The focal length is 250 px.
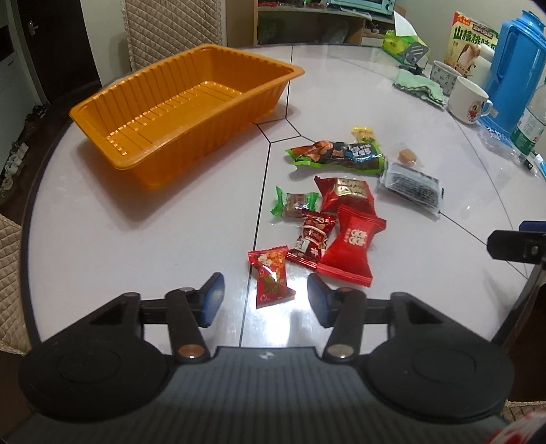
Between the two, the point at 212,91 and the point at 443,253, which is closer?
the point at 443,253

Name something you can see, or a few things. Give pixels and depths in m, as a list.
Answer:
- long green packet (338, 154): 0.270 m
- empty orange tray (102, 106): 0.287 m
- small red packet (271, 277): 0.189 m
- big red packet (351, 249): 0.197 m
- green candy (295, 204): 0.235 m
- black-and-silver packet (411, 186): 0.248 m

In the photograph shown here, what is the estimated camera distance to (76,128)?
1.116 feet

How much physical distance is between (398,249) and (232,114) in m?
0.230

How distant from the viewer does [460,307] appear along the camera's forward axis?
0.190 meters

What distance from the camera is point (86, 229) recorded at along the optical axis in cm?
22.8

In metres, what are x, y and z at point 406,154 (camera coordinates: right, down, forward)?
(0.187, -0.082, 0.296)

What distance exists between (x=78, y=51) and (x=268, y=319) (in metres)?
2.982

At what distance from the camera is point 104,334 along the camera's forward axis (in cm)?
5.8

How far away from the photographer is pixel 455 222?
250mm

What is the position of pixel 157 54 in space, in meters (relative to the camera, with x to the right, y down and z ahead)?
(-0.481, -0.710, 0.877)

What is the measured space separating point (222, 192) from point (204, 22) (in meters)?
1.038

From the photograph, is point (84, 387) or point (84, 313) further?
point (84, 313)

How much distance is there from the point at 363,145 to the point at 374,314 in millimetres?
245

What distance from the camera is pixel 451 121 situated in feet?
1.310

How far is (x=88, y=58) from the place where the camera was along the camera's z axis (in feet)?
5.742

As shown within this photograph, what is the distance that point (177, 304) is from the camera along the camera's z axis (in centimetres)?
8.6

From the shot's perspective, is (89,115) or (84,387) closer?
(84,387)
